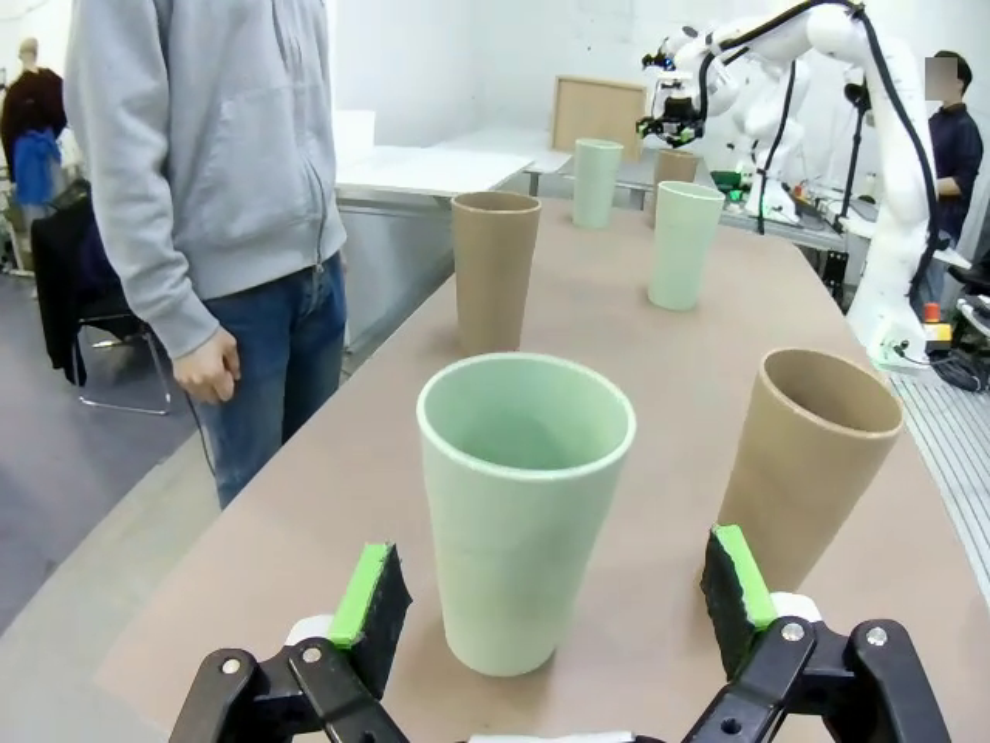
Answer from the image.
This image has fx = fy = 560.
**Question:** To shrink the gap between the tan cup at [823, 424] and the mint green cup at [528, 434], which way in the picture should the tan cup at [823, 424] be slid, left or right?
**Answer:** Left

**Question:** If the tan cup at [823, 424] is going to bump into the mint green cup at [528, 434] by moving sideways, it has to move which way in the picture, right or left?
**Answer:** Left

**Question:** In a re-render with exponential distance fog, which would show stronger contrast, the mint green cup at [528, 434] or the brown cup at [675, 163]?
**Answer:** The mint green cup

